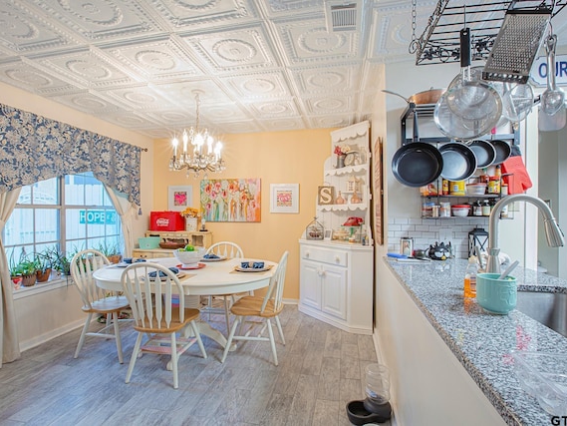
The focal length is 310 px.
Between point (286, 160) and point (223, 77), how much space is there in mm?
1784

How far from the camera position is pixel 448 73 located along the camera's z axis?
2.24 m

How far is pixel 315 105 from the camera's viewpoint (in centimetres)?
323

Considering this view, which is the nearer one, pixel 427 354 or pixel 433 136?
pixel 427 354

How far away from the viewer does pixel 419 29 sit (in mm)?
1900

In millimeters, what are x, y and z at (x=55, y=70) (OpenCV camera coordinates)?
(-1837, -1147, 2469)

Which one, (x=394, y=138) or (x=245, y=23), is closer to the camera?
(x=245, y=23)

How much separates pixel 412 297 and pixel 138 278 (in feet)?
5.92

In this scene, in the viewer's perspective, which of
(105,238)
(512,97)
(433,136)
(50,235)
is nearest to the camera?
(512,97)

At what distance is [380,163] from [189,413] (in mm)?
2309

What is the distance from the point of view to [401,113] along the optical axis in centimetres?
233

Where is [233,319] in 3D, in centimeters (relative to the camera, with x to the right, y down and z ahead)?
(-57, 123, 351)

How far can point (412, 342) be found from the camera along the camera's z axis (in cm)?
136

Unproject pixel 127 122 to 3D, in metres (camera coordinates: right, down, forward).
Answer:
(-1.93, -1.12, 3.79)

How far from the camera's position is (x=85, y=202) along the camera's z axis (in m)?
3.63

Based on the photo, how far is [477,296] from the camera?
998mm

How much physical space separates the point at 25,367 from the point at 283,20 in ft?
10.6

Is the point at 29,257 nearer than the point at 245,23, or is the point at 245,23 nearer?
the point at 245,23

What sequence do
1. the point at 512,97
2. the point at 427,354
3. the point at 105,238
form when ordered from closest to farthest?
1. the point at 427,354
2. the point at 512,97
3. the point at 105,238

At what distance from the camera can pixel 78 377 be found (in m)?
2.31

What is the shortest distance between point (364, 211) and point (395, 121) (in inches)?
59.7

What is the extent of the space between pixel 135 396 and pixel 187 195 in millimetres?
2935

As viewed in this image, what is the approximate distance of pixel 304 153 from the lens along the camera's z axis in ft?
13.7
